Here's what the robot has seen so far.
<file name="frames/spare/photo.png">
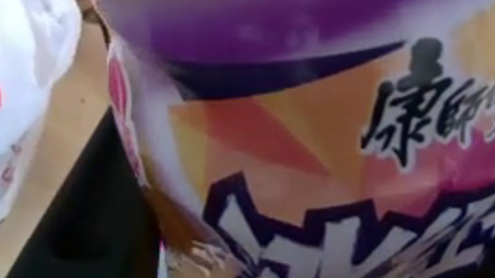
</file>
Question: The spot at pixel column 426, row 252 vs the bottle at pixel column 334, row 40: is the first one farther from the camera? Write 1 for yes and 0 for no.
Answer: 1

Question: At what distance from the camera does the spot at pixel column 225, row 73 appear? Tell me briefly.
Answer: Close to 66 millimeters.

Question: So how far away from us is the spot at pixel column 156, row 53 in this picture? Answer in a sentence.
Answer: The camera is 68 millimeters from the spot at pixel column 156, row 53.

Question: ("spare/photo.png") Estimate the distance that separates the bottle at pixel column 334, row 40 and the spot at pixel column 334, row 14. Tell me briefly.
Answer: Around 3 millimeters.

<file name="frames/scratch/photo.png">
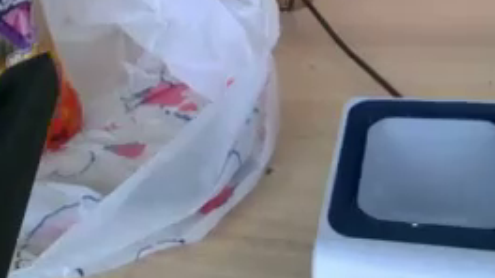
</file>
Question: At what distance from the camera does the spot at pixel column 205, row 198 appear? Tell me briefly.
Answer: It's about 364 millimeters away.

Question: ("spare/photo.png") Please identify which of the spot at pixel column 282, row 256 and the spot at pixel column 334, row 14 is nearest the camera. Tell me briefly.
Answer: The spot at pixel column 334, row 14, it seems.

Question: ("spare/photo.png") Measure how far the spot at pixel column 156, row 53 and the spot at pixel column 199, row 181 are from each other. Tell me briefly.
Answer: Roughly 18 millimeters.

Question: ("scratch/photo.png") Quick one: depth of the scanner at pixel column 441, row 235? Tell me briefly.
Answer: Its depth is about 260 millimeters.

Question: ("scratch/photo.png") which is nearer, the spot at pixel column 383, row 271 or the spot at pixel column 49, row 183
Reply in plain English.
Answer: The spot at pixel column 383, row 271, by the look of it.

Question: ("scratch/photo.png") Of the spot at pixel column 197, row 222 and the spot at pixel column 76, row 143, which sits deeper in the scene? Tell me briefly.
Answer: Looks like the spot at pixel column 76, row 143.

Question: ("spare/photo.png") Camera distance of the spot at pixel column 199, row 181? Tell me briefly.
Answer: Maybe 77 millimeters.

